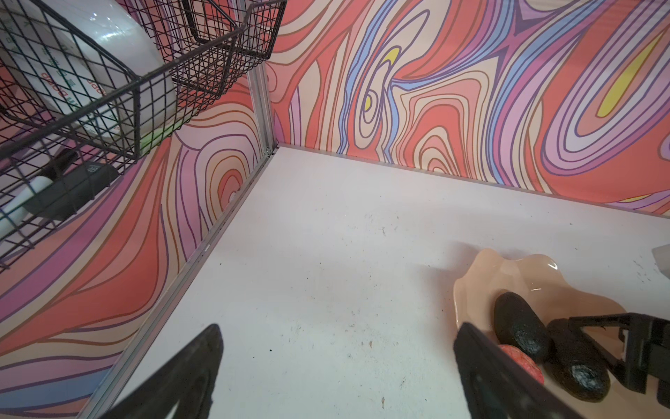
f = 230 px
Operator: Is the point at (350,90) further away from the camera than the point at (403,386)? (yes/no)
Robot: Yes.
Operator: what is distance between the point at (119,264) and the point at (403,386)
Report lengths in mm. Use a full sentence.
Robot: A straight line from the point at (119,264) to the point at (403,386) would be 427 mm long.
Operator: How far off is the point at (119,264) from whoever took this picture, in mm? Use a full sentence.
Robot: The z-distance from the camera to the point at (119,264) is 335 mm.
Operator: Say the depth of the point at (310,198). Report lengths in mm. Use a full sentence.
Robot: The point at (310,198) sits 531 mm from the camera.
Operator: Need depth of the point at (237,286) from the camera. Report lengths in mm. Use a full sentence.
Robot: As far as I can tell, the point at (237,286) is 389 mm from the camera.
